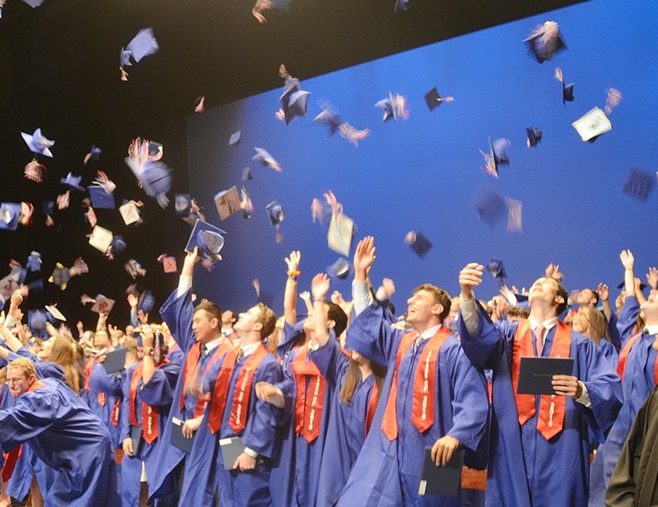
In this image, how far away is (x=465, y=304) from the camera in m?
4.05

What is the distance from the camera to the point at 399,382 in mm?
4382

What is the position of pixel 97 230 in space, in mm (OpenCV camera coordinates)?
(-2430, -241, 8958)

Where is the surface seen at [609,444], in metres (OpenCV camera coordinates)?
(1.54, 1.05, 4.68)

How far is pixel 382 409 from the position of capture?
14.6ft

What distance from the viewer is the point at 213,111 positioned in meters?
11.4

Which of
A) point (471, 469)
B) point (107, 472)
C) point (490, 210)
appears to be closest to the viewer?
point (471, 469)

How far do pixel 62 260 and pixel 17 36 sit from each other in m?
3.31

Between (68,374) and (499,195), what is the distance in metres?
4.45

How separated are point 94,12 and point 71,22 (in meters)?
0.67

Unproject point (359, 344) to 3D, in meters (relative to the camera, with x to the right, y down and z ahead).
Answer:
(0.16, 0.48, 4.51)

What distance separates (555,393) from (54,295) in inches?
406

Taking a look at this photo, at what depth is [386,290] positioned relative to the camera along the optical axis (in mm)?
6317

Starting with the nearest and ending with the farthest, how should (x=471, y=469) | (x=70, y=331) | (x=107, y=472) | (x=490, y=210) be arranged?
1. (x=471, y=469)
2. (x=107, y=472)
3. (x=490, y=210)
4. (x=70, y=331)

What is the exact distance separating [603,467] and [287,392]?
1854 mm

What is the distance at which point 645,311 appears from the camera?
193 inches

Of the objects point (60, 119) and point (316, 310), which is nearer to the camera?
point (316, 310)

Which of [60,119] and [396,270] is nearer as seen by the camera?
[396,270]

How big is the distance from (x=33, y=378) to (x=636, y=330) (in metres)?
4.16

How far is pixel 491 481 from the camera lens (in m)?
4.12

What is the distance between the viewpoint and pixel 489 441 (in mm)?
4177

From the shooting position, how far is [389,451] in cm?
433
